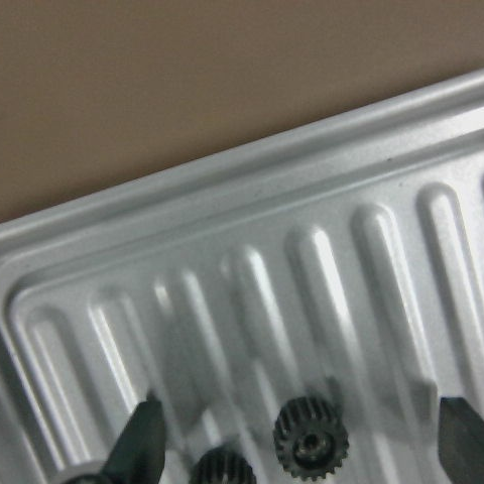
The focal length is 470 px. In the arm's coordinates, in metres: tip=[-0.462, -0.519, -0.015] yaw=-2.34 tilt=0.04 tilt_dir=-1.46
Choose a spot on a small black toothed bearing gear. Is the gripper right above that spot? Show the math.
Small black toothed bearing gear: pixel (312, 436)
Going straight down, the gripper lands at: (297, 410)
Error right in the picture ≈ 0.001 m
Error up in the picture ≈ 0.001 m
Picture right, in the arm's axes = (cos(yaw), sin(yaw)) = (cos(-2.34), sin(-2.34)) = (-0.696, -0.718)
Picture up, in the arm's axes = (-sin(yaw), cos(yaw)) = (0.718, -0.696)
Move = error right × picture right + error up × picture up = 0.001 × (-0.696, -0.718) + 0.001 × (0.718, -0.696) = (0.000, -0.001) m
Target = tip + move = (-0.462, -0.519) + (0.000, -0.001) = (-0.462, -0.520) m
Length of the move = √(0.000² + (-0.001)²) = 0.001 m
Lined up (within 0.02 m)? 0.001 < 0.02, so yes
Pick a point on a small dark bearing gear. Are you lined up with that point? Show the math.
Small dark bearing gear: pixel (222, 466)
Going straight down, the gripper lands at: (297, 410)
Error right in the picture ≈ -0.025 m
Error up in the picture ≈ -0.009 m
Picture right, in the arm's axes = (cos(yaw), sin(yaw)) = (cos(-2.34), sin(-2.34)) = (-0.696, -0.718)
Picture up, in the arm's axes = (-sin(yaw), cos(yaw)) = (0.718, -0.696)
Move = error right × picture right + error up × picture up = -0.025 × (-0.696, -0.718) + (-0.009) × (0.718, -0.696) = (0.011, 0.024) m
Target = tip + move = (-0.462, -0.519) + (0.011, 0.024) = (-0.451, -0.495) m
Length of the move = √(0.011² + 0.024²) = 0.026 m
Lined up (within 0.02 m)? 0.026 ≥ 0.02, so no
